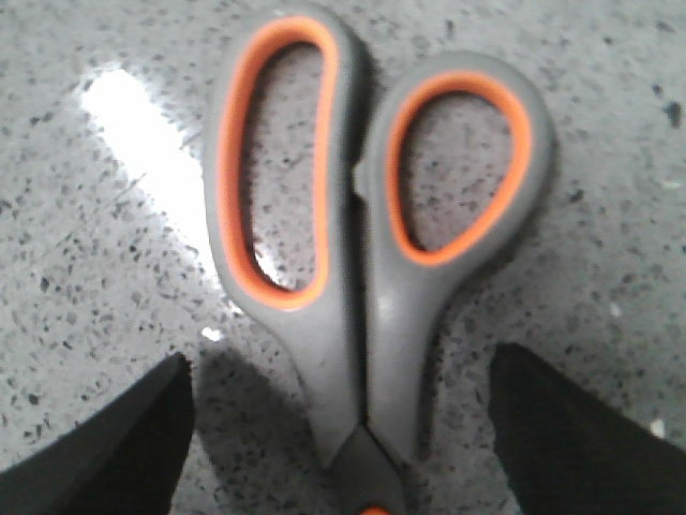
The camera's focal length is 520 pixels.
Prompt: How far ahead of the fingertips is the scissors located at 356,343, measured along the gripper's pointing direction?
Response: About 0.006 m, forward only.

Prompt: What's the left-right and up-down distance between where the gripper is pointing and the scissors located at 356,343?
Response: 0.002 m right and 0.008 m up, roughly.

